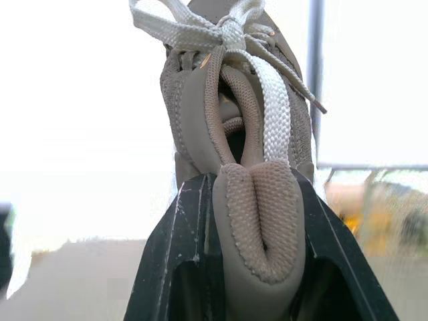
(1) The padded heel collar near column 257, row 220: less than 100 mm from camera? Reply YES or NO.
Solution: YES
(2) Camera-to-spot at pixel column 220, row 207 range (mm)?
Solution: Somewhere near 63 mm.
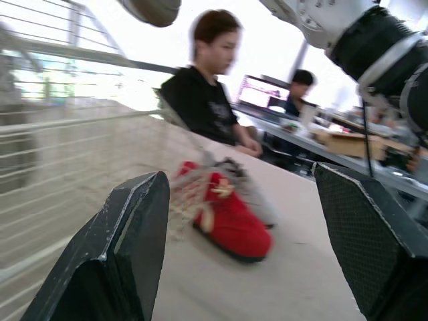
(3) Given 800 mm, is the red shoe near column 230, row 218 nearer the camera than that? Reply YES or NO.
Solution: YES
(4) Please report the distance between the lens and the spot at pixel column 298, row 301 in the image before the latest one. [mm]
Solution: About 62 mm.
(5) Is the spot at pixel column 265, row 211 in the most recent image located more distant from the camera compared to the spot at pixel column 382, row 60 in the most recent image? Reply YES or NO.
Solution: YES
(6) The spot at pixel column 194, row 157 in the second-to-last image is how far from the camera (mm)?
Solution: Approximately 88 mm.
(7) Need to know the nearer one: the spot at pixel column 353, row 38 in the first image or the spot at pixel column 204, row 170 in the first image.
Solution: The spot at pixel column 204, row 170 in the first image is in front.
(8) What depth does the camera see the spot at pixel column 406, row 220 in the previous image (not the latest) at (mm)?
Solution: 461 mm or so.
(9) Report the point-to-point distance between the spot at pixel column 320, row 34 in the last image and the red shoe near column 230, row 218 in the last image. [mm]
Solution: I get 221 mm.
